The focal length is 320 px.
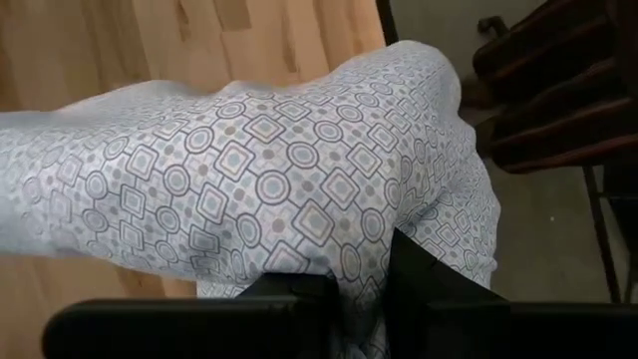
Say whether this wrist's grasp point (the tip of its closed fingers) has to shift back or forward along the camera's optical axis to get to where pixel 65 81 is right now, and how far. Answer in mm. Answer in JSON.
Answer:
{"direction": "forward", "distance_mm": 254}

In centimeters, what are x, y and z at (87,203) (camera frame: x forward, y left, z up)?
(9.2, 6.7, -0.6)

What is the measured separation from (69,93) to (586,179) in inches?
74.01

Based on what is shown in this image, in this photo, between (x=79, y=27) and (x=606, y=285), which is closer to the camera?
(x=79, y=27)

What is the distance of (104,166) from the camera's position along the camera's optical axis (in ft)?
0.29

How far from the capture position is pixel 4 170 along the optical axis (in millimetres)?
105

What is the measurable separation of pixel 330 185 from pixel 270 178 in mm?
14

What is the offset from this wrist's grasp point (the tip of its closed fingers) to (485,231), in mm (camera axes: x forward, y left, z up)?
(3, -48, 2)

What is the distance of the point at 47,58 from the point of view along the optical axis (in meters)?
0.36

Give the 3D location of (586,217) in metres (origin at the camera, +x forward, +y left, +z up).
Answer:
(1.462, -1.217, -0.163)

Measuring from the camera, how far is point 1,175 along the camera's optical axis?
106 mm

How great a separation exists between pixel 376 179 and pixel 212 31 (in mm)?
416

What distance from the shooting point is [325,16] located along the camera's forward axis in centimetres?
46.2

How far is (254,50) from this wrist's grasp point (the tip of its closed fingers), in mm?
388

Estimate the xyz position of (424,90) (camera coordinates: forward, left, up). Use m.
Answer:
(0.116, -0.037, 0.033)

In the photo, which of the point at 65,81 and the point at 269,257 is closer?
the point at 269,257

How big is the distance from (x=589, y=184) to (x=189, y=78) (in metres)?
1.78

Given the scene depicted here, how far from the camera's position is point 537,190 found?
1.39 metres

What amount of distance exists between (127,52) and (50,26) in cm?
8.0

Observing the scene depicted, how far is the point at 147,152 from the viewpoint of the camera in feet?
0.28

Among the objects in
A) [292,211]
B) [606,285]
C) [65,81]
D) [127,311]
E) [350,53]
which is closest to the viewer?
[127,311]

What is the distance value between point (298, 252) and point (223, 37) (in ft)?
1.38

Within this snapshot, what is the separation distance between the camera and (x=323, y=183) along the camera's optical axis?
0.248ft

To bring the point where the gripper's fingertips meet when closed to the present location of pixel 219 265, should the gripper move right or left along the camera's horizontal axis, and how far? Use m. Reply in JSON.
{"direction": "left", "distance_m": 0.036}

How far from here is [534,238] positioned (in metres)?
1.38

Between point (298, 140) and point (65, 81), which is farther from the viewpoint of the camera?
point (65, 81)

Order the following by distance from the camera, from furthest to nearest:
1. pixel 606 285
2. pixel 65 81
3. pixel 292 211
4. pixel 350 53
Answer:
pixel 606 285 > pixel 350 53 > pixel 65 81 > pixel 292 211
